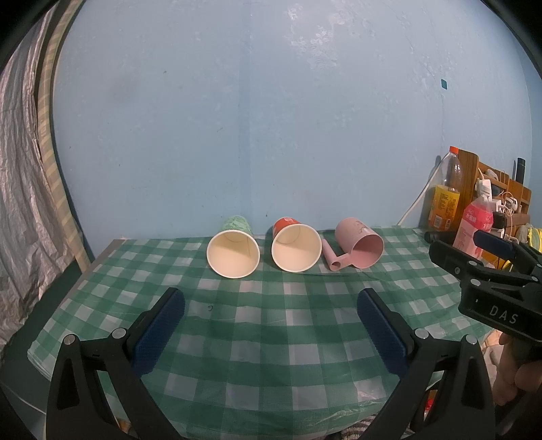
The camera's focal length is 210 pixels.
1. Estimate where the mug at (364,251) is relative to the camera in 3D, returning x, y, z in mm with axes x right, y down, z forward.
(194, 48, 394)
